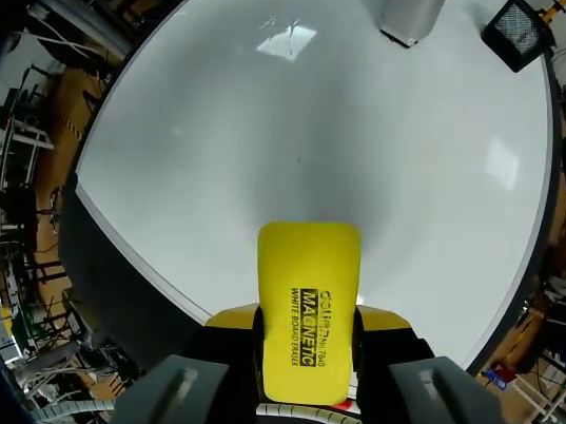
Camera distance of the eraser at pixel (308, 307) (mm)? 88 millimetres
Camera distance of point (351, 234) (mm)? 93 millimetres
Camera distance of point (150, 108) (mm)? 201 millimetres
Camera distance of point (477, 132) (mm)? 144 millimetres
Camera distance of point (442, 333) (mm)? 150 millimetres
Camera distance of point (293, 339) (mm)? 89 millimetres
